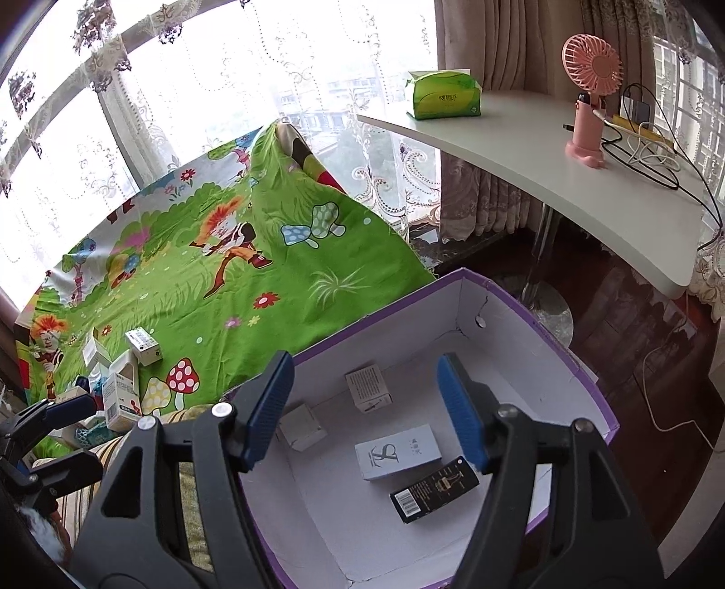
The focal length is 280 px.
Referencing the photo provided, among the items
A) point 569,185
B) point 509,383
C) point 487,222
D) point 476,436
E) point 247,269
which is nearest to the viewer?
point 476,436

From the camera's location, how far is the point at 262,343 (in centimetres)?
27.9

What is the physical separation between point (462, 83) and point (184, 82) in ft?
2.09

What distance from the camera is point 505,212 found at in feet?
3.24

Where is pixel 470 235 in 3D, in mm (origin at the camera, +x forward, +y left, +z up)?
(1084, -425, 191)

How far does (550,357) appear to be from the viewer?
0.22 metres

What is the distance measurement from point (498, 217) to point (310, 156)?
34.93 inches

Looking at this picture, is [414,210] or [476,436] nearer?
[476,436]

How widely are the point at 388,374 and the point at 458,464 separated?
0.15m

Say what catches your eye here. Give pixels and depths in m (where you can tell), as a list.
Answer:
- white desk [544,172]: 0.254 m
- white printed carton [369,388]: 0.295 m
- black carton [435,490]: 0.205 m
- small white cube [302,426]: 0.279 m
- green tissue pack [444,98]: 0.403 m
- pink fan [589,91]

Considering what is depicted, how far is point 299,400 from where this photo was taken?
29.9cm

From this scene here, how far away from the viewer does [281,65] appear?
20.68 inches

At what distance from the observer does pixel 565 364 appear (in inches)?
7.86

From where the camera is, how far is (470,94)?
0.40 metres

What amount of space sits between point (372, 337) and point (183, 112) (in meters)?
0.71

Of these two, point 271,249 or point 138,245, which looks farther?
point 138,245

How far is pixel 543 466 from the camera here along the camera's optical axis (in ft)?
0.70

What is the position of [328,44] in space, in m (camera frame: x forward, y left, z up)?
(0.523, 0.098, 0.614)
